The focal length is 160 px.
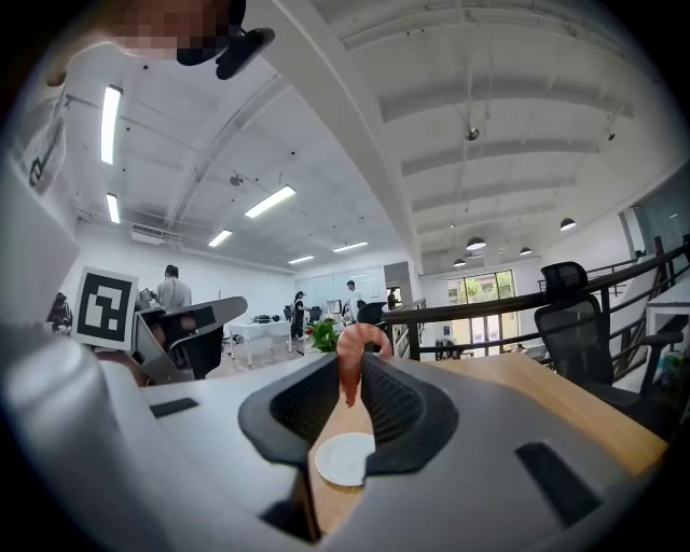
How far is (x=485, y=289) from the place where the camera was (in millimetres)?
5417

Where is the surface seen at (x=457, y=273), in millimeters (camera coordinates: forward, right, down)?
(5930, 4393, -52)

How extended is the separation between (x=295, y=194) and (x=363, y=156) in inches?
120.99

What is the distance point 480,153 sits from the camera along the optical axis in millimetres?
2349

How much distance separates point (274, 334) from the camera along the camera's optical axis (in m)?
3.399

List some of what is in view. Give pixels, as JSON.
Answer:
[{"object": "shrimp", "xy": [356, 344]}]

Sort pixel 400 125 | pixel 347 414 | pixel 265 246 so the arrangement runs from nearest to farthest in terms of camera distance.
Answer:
pixel 347 414
pixel 400 125
pixel 265 246

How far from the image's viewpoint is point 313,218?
4.754m

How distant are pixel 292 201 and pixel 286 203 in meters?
0.199

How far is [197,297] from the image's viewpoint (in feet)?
13.625

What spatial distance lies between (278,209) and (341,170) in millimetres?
2085

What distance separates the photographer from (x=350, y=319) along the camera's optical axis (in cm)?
221.8

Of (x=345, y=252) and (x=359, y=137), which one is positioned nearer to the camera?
(x=359, y=137)

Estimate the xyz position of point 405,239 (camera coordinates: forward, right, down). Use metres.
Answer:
(2.951, 1.065, -0.656)

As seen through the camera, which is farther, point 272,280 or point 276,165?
point 272,280

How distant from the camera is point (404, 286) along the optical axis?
5.773 m

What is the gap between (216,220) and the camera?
13.124 feet

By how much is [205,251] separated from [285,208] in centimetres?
320.7
